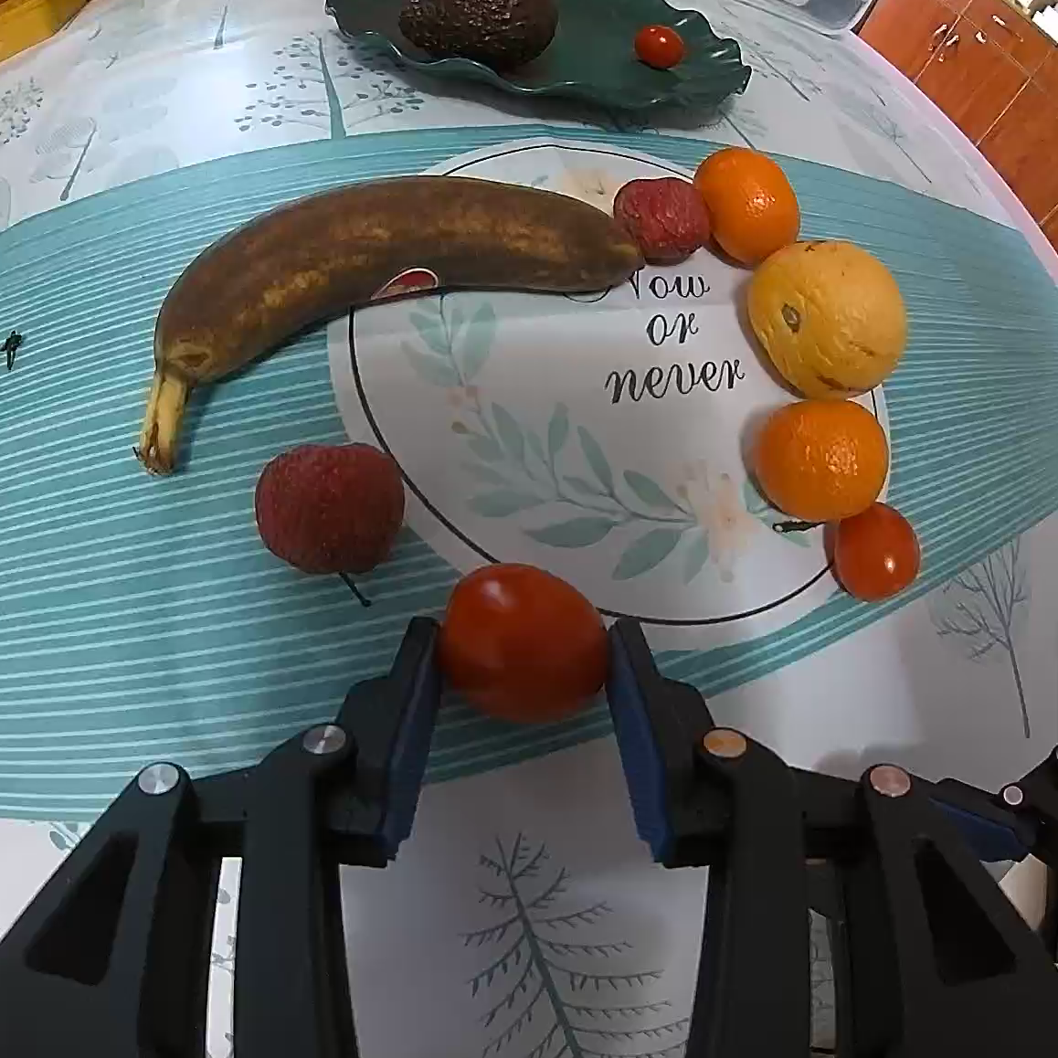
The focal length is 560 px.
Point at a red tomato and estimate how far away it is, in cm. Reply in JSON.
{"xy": [521, 640], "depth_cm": 10.6}
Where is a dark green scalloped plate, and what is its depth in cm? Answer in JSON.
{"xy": [587, 63], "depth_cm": 23.3}
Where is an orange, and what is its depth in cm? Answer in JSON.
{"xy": [749, 199], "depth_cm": 16.4}
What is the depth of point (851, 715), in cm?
13.9
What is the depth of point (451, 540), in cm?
13.9
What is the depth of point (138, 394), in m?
0.137
